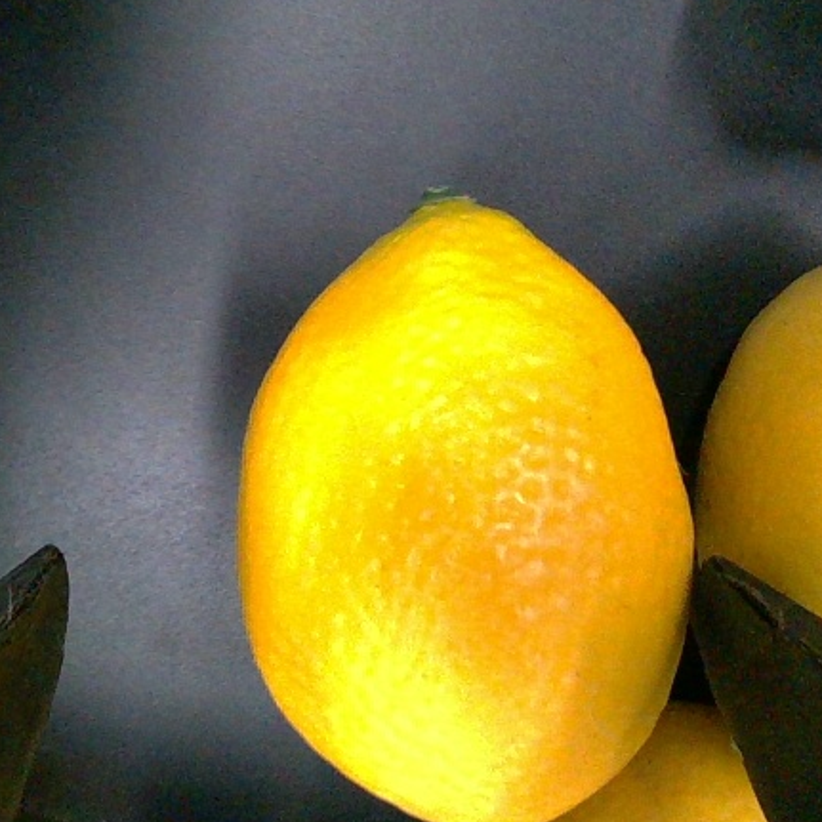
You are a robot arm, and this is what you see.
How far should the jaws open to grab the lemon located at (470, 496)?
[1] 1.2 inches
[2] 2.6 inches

2

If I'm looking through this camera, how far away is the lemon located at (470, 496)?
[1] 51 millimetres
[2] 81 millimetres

2

